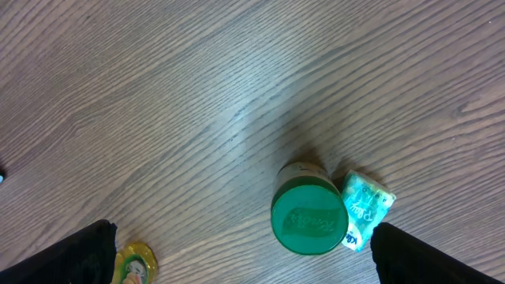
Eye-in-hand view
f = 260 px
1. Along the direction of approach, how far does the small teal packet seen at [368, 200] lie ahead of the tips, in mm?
144 mm.
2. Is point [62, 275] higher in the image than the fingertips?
No.
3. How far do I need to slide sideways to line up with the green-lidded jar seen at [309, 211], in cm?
Right: 4.9 cm.
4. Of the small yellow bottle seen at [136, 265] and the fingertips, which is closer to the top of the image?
The fingertips.
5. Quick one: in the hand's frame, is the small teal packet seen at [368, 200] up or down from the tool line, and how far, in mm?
Down: 94 mm.
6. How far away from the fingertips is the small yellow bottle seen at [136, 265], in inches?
11.2 in.
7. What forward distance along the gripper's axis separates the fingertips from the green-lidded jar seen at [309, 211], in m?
0.099 m.
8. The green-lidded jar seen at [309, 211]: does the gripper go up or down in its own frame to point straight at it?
Down.
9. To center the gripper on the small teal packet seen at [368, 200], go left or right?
Right.
